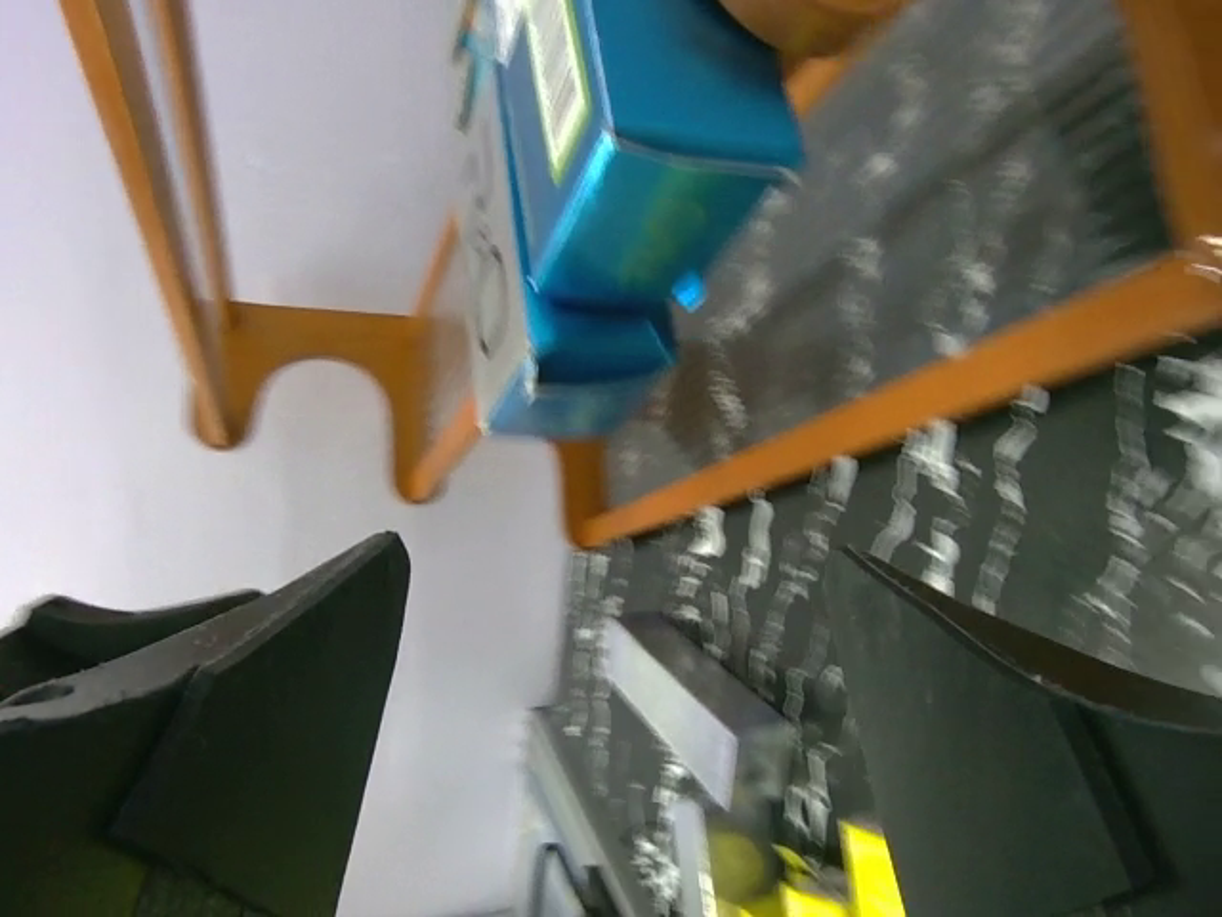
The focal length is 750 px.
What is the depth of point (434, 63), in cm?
60.8
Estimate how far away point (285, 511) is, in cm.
66.9
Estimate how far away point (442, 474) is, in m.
0.482
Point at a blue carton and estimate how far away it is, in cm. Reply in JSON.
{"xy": [655, 128], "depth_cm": 12.5}
